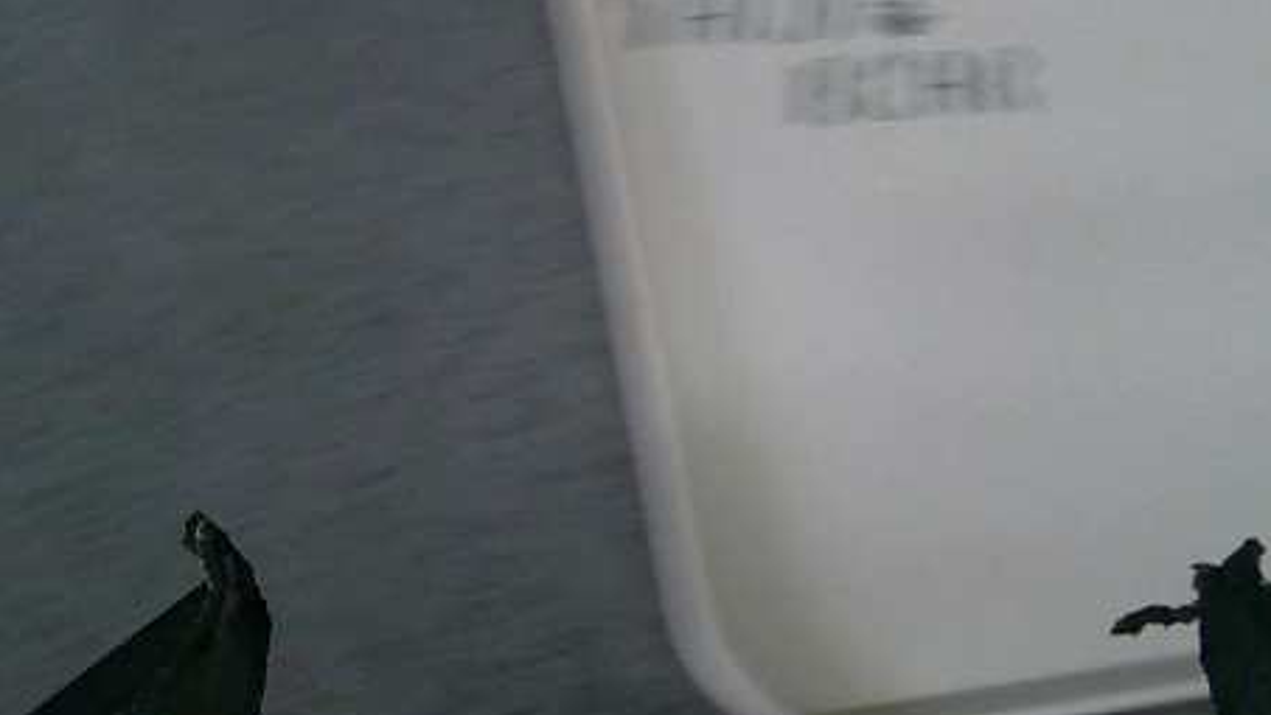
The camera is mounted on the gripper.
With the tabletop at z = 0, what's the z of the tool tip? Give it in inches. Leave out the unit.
5.0
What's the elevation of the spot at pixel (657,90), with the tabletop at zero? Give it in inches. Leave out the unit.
0.0
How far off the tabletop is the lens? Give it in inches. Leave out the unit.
8.7
